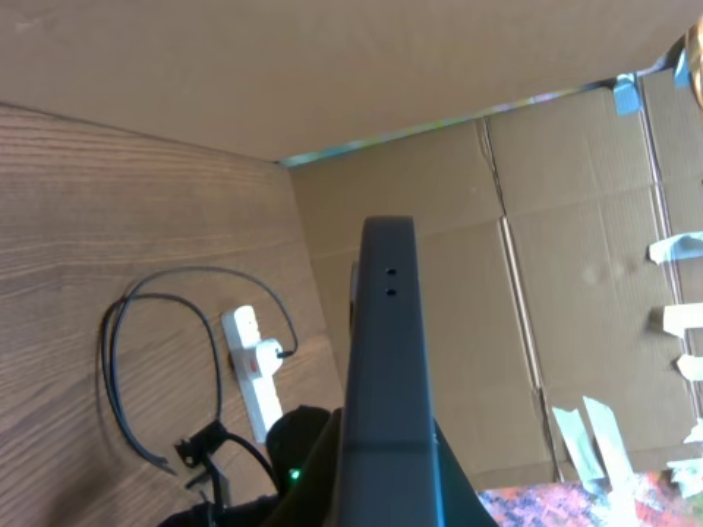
[request] In terms of distance to the camera, which is greater: the surface at column 416, row 43 or the surface at column 640, row 215?
[reply] surface at column 640, row 215
[request] What's the depth to the surface at column 462, row 141? [centimetres] Just the number.
[reply] 98
[request] Could you estimate how far the surface at column 371, row 199 is from the camera? [centimetres] Just the number.
[reply] 105
[request] Depth estimate for the surface at column 6, row 444, please. [centimetres] Just the number.
[reply] 40
[request] At what distance from the camera does the surface at column 106, row 152 appear? [centimetres] Just the number.
[reply] 57
[request] Say the depth of the surface at column 489, row 388. [centimetres] Just the number.
[reply] 102
